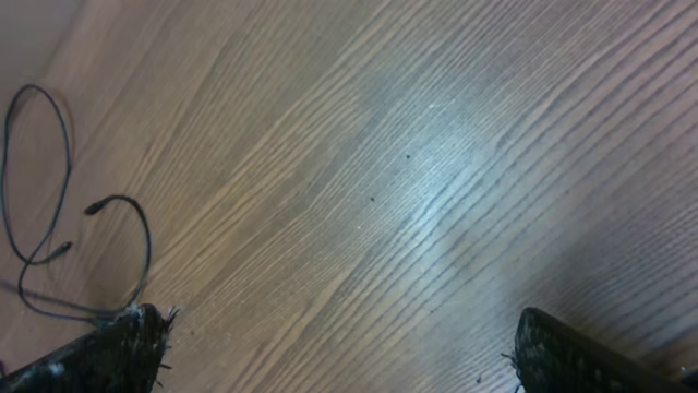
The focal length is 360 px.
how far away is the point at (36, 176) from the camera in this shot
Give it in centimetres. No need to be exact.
55 centimetres
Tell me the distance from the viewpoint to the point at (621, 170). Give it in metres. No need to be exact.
0.25 metres
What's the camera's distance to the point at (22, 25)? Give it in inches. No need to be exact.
19 inches
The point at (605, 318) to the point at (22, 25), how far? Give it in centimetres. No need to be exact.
76 centimetres
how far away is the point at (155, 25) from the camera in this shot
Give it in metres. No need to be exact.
0.45 metres
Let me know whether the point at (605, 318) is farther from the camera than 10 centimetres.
yes
